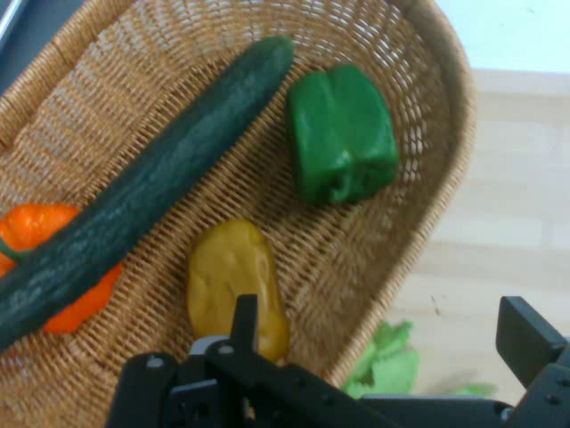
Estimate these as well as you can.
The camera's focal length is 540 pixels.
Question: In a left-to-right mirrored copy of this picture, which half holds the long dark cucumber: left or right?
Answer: Right.

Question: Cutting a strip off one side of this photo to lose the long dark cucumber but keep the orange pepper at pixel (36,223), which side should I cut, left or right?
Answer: Right.

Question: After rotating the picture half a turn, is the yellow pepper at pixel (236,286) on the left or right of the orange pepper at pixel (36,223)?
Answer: Left.

